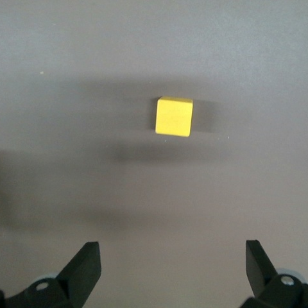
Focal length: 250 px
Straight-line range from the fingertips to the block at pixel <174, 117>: 233 mm.
